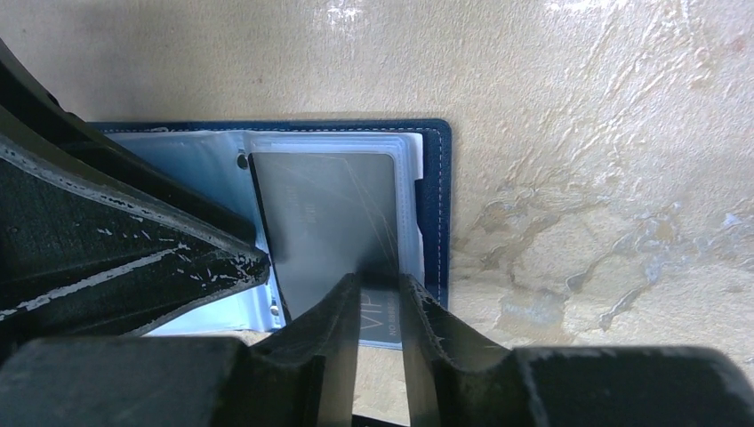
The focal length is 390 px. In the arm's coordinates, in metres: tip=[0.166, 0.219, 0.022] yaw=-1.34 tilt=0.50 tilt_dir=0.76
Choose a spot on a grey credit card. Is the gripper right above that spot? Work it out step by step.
Grey credit card: at (325, 191)
Where the gripper would land: (386, 272)
Error right in the image ~ -0.025 m
Error up in the image ~ 0.033 m
Image right, in the arm's axes = (cos(yaw), sin(yaw)) = (cos(-1.34), sin(-1.34)) = (0.229, -0.973)
Image up, in the arm's axes = (-sin(yaw), cos(yaw)) = (0.973, 0.229)
Move = error right * image right + error up * image up = -0.025 * (0.229, -0.973) + 0.033 * (0.973, 0.229) = (0.026, 0.032) m
Target = tip + move = (0.166, 0.219) + (0.026, 0.032) = (0.192, 0.251) m
Length of the move = sqrt(0.026**2 + 0.032**2) = 0.041 m
Lined up (within 0.02 m)? 0.041 >= 0.02, so no
